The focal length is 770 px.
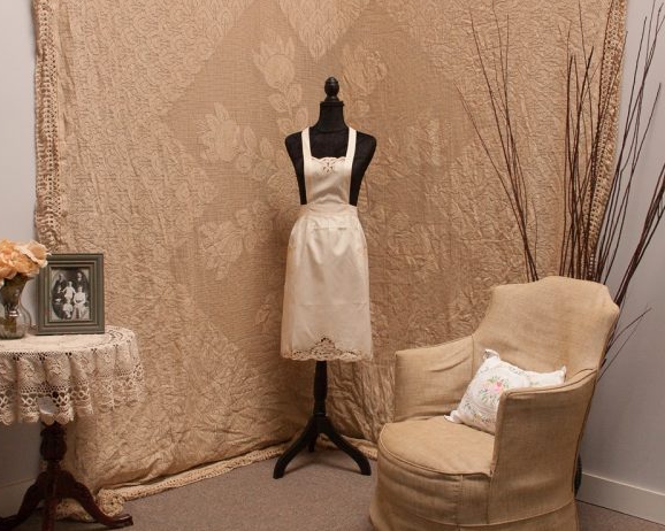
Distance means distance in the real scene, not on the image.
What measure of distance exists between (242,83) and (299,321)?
3.27 feet

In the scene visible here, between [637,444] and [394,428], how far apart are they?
0.93m

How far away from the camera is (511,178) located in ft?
9.53

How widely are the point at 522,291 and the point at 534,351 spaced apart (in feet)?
0.72

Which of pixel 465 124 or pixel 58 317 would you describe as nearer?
pixel 58 317

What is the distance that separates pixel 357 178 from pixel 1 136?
49.9 inches

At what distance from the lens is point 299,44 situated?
3313mm

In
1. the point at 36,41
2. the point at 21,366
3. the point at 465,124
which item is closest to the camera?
the point at 21,366

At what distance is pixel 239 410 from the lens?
3242mm

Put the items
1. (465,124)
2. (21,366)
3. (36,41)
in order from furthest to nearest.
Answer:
(465,124) > (36,41) > (21,366)

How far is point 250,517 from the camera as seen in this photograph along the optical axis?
269 centimetres

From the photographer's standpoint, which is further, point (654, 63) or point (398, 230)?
point (398, 230)

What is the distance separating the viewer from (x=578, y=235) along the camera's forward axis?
8.76 feet

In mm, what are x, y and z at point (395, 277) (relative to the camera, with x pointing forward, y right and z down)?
(3357, 272, 53)

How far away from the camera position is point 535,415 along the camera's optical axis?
2.16 meters

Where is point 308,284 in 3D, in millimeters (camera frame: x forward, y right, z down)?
(2935, -90, 72)

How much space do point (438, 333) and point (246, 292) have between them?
0.82 meters

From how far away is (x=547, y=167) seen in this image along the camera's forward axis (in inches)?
113

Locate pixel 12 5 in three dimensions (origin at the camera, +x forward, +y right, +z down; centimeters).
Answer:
(252, -105, -85)

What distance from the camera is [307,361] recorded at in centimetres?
347

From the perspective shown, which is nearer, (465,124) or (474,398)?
(474,398)

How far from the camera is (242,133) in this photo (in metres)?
3.15

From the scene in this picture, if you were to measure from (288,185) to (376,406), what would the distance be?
1032 mm
